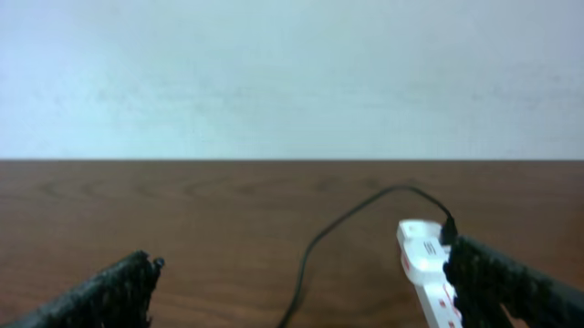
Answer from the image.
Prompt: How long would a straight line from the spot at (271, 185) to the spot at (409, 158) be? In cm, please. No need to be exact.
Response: 29 cm

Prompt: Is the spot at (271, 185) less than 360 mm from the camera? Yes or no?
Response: no

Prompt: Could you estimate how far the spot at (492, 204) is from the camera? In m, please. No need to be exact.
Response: 0.48 m

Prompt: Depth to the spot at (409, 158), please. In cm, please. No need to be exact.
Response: 60 cm

